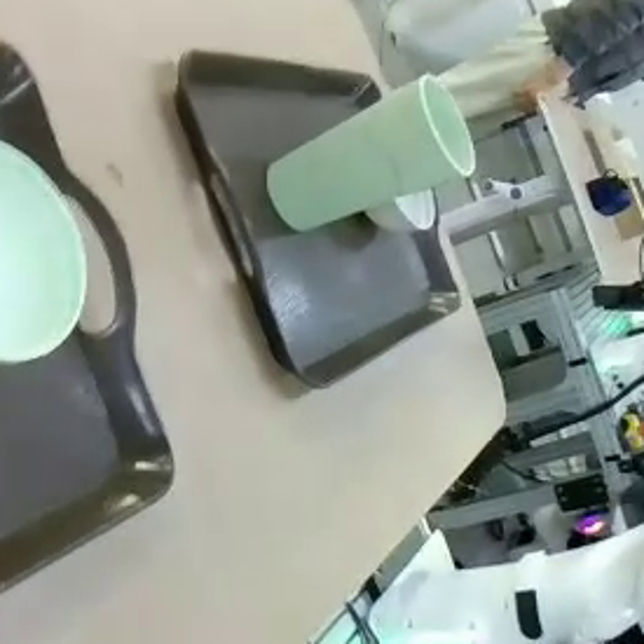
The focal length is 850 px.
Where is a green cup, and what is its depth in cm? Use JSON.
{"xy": [408, 144], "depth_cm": 62.4}
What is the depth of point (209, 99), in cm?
65.9
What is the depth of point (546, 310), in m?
2.486
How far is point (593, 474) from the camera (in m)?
2.434
